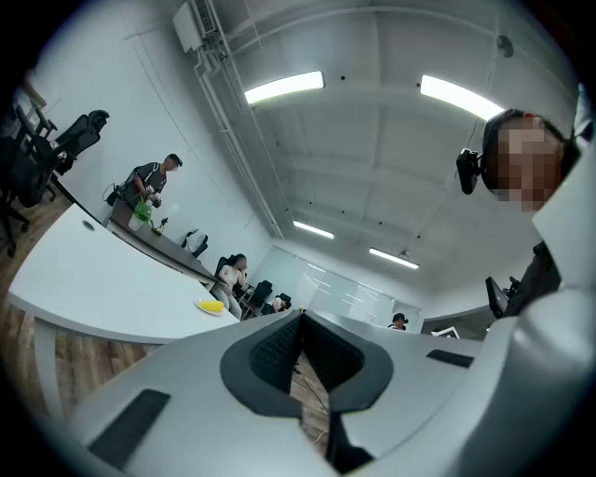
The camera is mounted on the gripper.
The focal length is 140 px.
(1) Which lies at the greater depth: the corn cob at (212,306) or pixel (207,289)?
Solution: Pixel (207,289)
